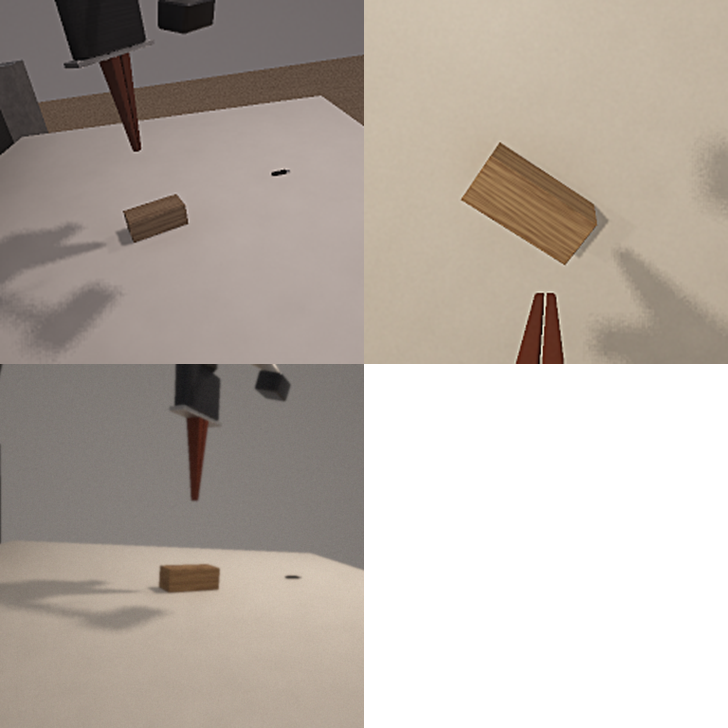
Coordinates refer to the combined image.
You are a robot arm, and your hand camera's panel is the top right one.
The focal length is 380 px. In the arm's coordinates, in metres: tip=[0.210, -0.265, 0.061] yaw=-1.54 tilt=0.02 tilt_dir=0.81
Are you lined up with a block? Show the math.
Block: at (532, 204)
Spot straight below the gripper: (554, 198)
Offset right in the image ≈ -0.015 m
Offset up in the image ≈ -0.005 m
Image right, in the arm's axes = (cos(yaw), sin(yaw)) = (cos(-1.54), sin(-1.54)) = (0.031, -1.000)
Image up, in the arm's axes = (-sin(yaw), cos(yaw)) = (1.000, 0.031)
Move = offset right · image right + offset up · image up = -0.015 · (0.031, -1.000) + (-0.005) · (1.000, 0.031) = (-0.005, 0.015) m
New position = tip + move = (0.210, -0.265) + (-0.005, 0.015) = (0.205, -0.250) m
Length of the move = √((-0.005)² + 0.015²) = 0.016 m
Lined up (within 0.02 m)? 0.016 < 0.02, so yes
